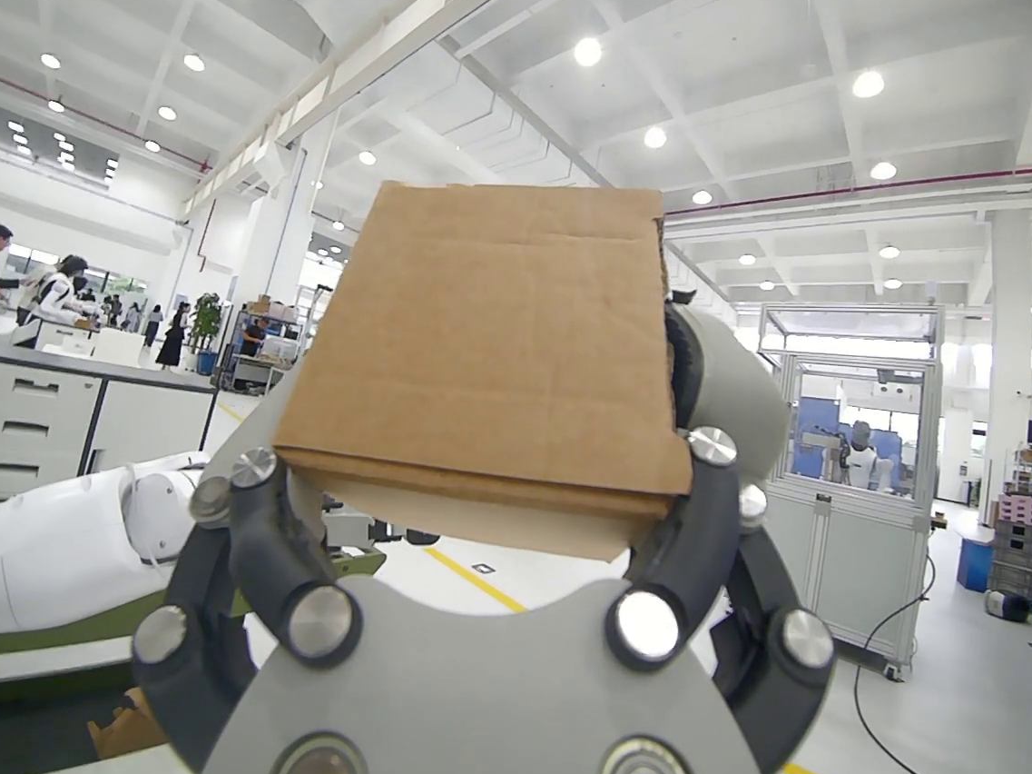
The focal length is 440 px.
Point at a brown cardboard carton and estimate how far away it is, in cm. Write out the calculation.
Location: (487, 357)
Edges: (306, 359), (668, 376)
Size in pixels = sqrt((668 - 306)^2 + (376 - 359)^2) = 362 px
Real size ≈ 7.6 cm
Depth = focal length * real size / size in pixels = 440 * 7.6 / 362 = 9.2 cm
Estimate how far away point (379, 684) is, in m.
0.054
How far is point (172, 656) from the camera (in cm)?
6.4
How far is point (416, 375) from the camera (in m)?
0.089
